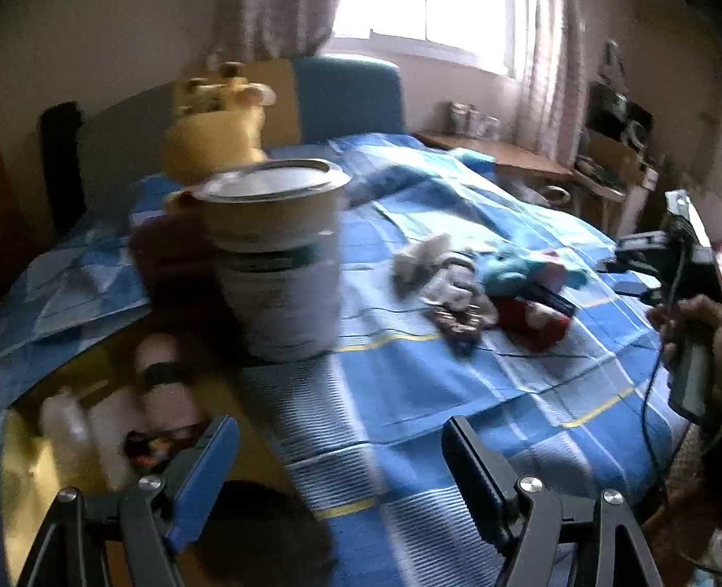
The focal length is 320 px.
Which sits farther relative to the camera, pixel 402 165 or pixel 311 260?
pixel 402 165

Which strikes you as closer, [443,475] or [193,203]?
[443,475]

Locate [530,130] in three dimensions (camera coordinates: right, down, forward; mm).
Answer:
(911, -896, 1358)

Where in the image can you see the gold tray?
(23, 467)

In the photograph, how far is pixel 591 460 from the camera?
0.633 feet

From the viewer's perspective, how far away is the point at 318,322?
0.288 metres

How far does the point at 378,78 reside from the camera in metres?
0.909

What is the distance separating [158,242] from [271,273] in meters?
0.151

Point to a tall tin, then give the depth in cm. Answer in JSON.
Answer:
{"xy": [281, 261], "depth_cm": 23.3}

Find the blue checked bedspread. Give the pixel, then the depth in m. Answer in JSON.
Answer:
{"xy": [445, 385], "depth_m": 0.280}

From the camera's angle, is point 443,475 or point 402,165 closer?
point 443,475

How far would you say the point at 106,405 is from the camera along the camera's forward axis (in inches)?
8.33

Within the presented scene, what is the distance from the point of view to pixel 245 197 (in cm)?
20.8

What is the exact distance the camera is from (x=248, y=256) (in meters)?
0.227

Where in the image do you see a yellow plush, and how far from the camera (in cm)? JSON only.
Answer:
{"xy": [214, 127], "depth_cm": 24.9}

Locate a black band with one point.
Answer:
(162, 379)

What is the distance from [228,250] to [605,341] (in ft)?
1.518

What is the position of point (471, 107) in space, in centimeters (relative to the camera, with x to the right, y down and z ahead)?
(55.5, -93.6, 131.0)

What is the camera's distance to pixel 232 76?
0.865ft

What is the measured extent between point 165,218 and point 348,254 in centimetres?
25.7

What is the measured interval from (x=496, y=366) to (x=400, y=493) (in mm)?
172

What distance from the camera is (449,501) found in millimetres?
187
